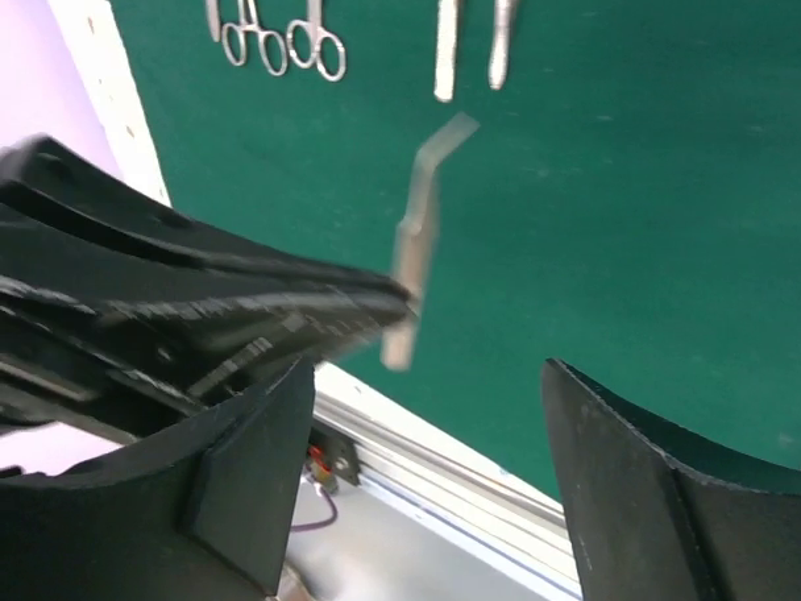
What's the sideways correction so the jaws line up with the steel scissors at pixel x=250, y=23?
My estimate is 4.9 inches to the left.
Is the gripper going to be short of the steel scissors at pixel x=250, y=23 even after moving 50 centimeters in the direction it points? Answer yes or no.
no
